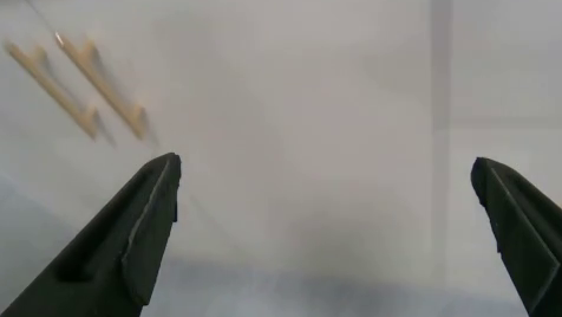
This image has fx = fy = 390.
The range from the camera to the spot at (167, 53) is 43.4 cm.
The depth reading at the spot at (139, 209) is 9.8 cm.
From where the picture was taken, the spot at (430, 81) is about 37.6 cm away.
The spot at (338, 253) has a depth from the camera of 71.3 cm.
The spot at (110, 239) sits 8.9 cm from the camera.
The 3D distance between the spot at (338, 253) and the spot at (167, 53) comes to 46.7 cm.
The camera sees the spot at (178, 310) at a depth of 100.5 cm.
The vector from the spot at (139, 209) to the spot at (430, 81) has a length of 34.5 cm.
